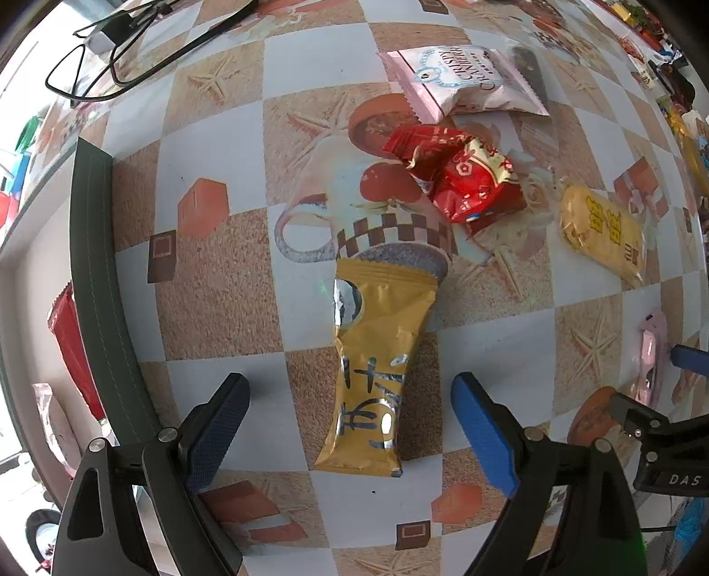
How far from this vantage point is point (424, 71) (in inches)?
4.13

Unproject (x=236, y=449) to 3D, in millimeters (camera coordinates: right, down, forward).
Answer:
(-60, 82, 117)

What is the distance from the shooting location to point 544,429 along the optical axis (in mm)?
114

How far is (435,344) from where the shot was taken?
0.116 metres

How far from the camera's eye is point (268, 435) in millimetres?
117

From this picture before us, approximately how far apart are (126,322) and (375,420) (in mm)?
143

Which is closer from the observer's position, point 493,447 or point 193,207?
point 493,447

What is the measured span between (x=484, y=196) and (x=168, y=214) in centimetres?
14.8

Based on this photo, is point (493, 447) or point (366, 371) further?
point (366, 371)

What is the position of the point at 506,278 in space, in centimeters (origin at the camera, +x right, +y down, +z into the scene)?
(7.0, -0.5, 11.6)

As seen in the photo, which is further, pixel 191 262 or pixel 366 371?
pixel 191 262

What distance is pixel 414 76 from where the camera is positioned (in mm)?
108

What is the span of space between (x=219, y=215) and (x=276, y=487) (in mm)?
142

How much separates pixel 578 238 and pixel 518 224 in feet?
0.120

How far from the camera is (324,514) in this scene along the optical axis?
0.115 meters

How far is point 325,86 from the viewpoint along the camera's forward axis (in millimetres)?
120

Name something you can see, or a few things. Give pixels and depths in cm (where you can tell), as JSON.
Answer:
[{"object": "red packet", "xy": [72, 342]}, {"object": "yellow rice cracker pack", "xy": [601, 228]}, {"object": "gold snack packet", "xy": [374, 369], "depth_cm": 9.7}, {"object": "black cable", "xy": [187, 50]}, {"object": "pink-white crisp bag", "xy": [465, 78], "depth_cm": 9.7}, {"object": "beige tray", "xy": [95, 273]}]

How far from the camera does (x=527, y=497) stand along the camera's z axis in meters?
0.041
